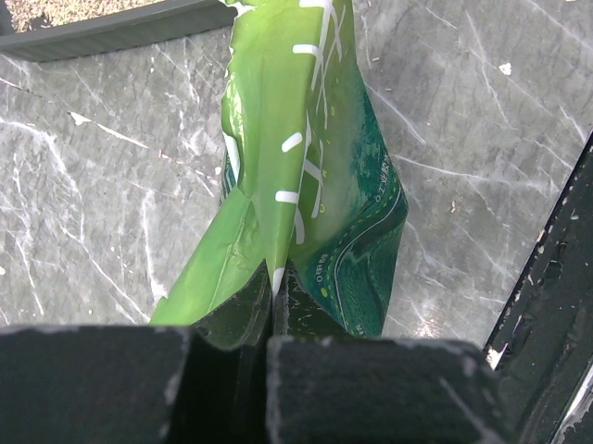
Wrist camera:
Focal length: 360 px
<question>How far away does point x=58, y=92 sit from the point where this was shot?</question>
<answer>I'd estimate 365 mm.</answer>
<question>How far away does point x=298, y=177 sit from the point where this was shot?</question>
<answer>I'd estimate 120 mm.</answer>
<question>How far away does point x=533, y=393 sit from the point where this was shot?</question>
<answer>I'd estimate 258 mm.</answer>
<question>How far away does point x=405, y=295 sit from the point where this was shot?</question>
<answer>I'd estimate 282 mm.</answer>
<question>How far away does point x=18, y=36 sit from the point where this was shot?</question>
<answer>I'd estimate 304 mm.</answer>
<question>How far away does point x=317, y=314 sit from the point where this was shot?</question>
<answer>I'd estimate 90 mm.</answer>
